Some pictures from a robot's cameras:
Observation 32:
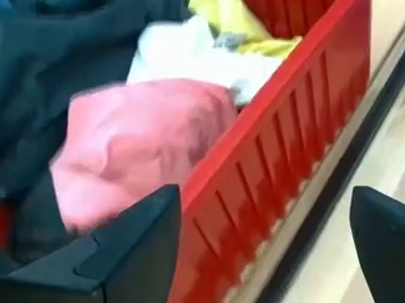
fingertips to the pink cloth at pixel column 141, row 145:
325 millimeters
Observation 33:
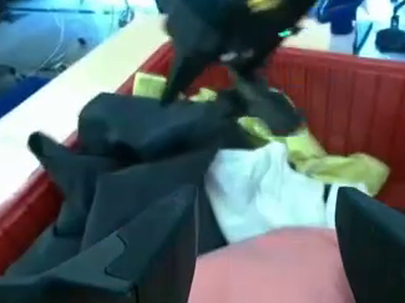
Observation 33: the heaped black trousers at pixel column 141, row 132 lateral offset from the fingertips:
108 millimeters to the left
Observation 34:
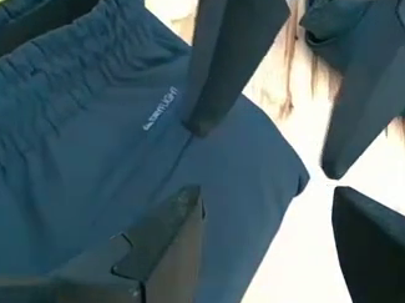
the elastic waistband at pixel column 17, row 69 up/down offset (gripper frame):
17 millimeters up
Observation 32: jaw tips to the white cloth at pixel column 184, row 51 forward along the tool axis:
443 millimeters
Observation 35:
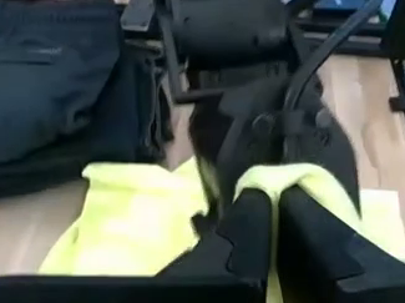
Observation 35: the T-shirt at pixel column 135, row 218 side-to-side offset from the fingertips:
113 millimeters to the left
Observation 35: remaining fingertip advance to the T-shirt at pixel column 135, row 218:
273 millimeters
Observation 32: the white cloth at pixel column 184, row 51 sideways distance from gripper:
73 millimeters to the left
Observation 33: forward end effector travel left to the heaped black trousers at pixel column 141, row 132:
309 millimeters
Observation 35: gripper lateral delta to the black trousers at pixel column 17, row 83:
244 millimeters to the left
